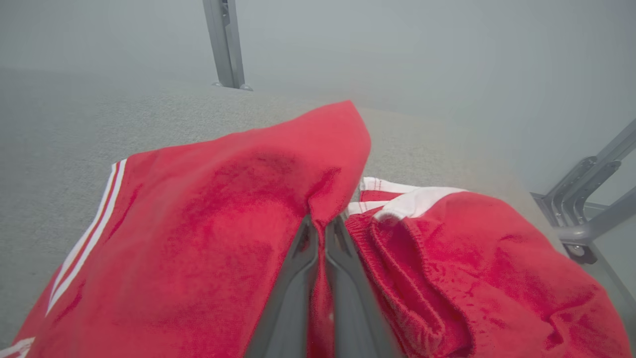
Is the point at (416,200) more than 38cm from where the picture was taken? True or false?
false
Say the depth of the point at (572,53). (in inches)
roughly 18.8in
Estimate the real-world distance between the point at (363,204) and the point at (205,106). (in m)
roughly 0.249m
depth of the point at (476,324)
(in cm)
roughly 12.7cm
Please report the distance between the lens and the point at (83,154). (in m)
roughly 0.234m
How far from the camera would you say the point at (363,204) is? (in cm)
roughly 21.3cm
